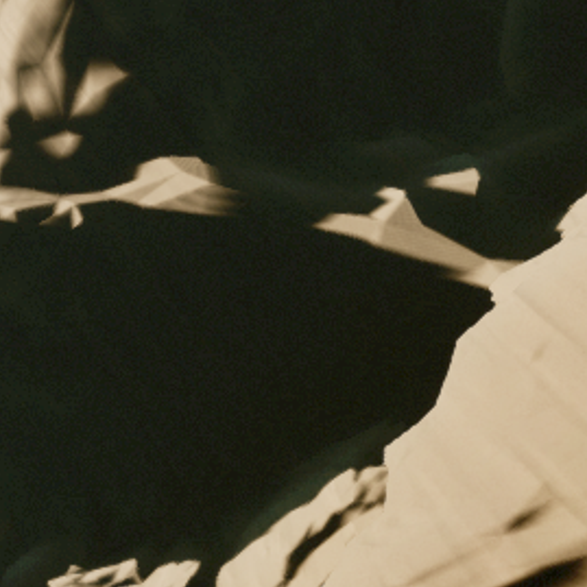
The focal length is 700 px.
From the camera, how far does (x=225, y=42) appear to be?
2336 cm

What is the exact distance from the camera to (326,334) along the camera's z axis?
58.7 feet

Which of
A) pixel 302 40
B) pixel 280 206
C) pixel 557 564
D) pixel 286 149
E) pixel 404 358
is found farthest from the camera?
pixel 302 40

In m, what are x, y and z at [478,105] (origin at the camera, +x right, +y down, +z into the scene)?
(5.16, -5.41, 23.03)

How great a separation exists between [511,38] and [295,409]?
1244 cm

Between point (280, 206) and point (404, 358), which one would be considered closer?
point (404, 358)

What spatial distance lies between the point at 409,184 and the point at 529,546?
38.4 ft

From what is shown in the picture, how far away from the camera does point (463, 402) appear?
1150 cm

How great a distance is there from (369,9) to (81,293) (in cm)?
1360

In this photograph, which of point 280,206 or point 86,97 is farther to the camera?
point 86,97

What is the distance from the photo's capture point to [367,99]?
77.5 ft

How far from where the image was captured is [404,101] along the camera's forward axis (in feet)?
79.2

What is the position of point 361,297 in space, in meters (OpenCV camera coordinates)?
(1.47, 0.18, 17.71)

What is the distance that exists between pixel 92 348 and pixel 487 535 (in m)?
13.2

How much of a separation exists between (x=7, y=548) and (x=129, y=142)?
493 inches

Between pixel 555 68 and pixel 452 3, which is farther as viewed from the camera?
pixel 452 3

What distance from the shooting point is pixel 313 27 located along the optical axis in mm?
24471

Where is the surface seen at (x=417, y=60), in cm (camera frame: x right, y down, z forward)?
(363, -731, 2456)

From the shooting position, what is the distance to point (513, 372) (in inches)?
441

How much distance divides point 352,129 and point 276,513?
42.6ft

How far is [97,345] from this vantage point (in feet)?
64.6

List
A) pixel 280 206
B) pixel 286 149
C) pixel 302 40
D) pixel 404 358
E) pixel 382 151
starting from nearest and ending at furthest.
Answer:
1. pixel 404 358
2. pixel 280 206
3. pixel 382 151
4. pixel 286 149
5. pixel 302 40

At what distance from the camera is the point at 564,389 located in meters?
10.7
